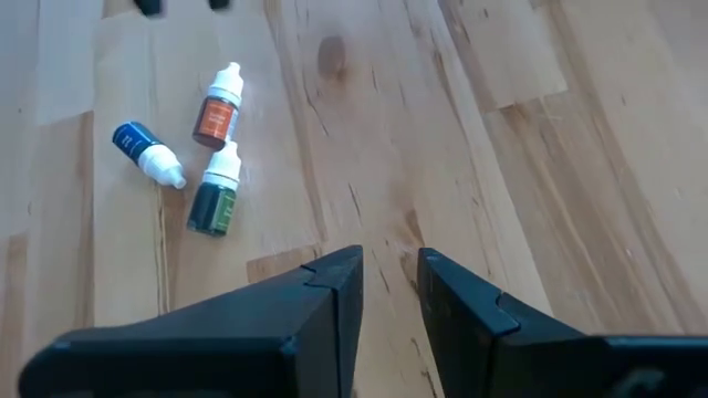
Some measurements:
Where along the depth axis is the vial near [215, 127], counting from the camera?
approx. 18.7 cm
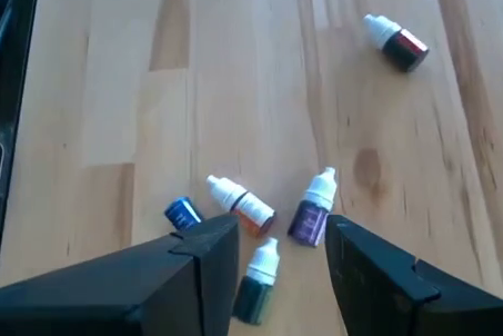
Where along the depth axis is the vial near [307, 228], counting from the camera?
approx. 20.6 cm
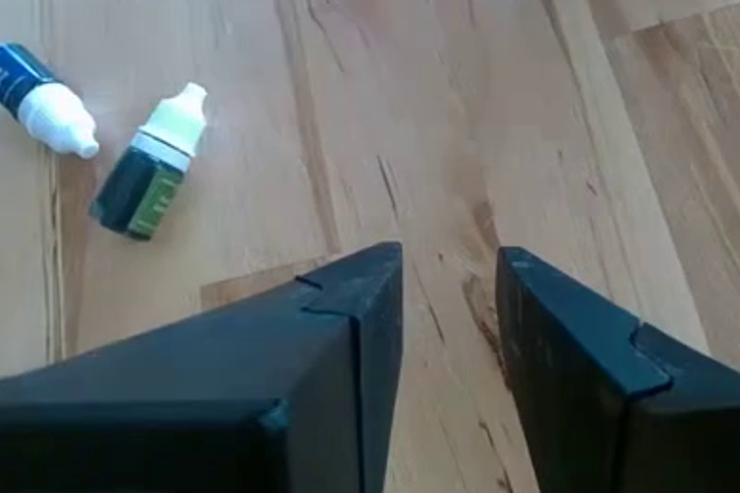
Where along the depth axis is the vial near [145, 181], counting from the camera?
approx. 17.6 cm
